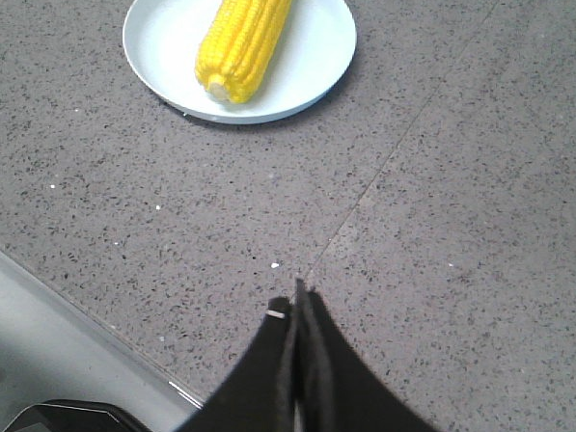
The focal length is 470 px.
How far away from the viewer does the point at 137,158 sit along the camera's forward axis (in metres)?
0.338

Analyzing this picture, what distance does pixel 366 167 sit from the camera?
34.3cm

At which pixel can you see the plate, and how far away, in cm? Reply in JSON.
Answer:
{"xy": [317, 50], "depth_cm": 39.4}

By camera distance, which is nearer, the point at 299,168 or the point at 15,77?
the point at 299,168

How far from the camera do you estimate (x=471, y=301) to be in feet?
0.978

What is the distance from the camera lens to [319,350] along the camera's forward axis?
0.087 m

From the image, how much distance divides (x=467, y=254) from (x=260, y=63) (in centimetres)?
19.6

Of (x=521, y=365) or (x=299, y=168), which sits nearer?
(x=521, y=365)

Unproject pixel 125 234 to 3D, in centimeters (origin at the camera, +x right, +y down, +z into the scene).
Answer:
(-10.5, 1.2, 30.9)

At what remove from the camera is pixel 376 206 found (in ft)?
1.074

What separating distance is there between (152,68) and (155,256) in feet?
0.524

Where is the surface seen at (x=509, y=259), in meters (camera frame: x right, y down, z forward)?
(0.145, 0.028, 0.313)

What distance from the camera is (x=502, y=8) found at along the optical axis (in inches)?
17.13

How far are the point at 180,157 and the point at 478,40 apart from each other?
276 mm

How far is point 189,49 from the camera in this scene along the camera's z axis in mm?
389

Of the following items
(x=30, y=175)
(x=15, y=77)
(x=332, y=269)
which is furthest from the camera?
(x=15, y=77)

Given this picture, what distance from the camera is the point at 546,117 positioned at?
0.373 m

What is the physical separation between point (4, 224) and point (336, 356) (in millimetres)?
294
